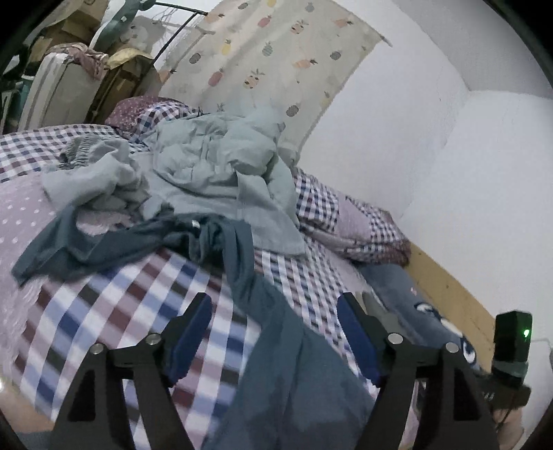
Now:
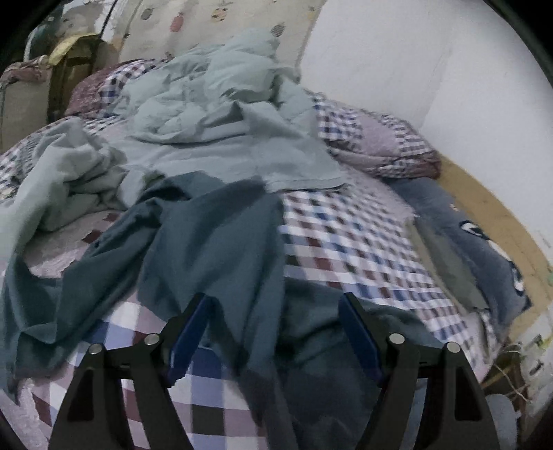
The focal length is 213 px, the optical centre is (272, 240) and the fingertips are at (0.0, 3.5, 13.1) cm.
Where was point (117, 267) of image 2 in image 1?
[137, 246]
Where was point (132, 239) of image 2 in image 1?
[148, 235]
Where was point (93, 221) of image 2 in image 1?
[120, 217]
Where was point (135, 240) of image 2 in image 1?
[151, 237]
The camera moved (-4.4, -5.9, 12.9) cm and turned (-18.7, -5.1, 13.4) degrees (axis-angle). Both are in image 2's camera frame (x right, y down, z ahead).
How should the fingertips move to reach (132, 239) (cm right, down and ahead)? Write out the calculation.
Match in image 1: (148, 235)
Lens distortion: too large to triangulate
Depth ≈ 16.9 cm
Right of the camera ≈ -13.1 cm
Down from the camera ≈ -0.1 cm
Offset = (right, down, depth) - fingertips = (-13.1, -0.1, 16.9) - (0.0, 3.5, 13.1) = (-13.1, -3.6, 3.8) cm
Is that point where the fingertips would close? no
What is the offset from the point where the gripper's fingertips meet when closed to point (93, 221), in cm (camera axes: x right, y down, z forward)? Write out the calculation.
Match in image 1: (120, 217)
Lens distortion: too large to triangulate
Depth ≈ 18.9 cm
Right of the camera ≈ -21.7 cm
Down from the camera ≈ -2.2 cm
Offset = (right, down, depth) - fingertips = (-21.7, -2.2, 18.9) - (0.0, 3.5, 13.1) = (-21.7, -5.7, 5.8) cm
Is that point where the fingertips would close? no
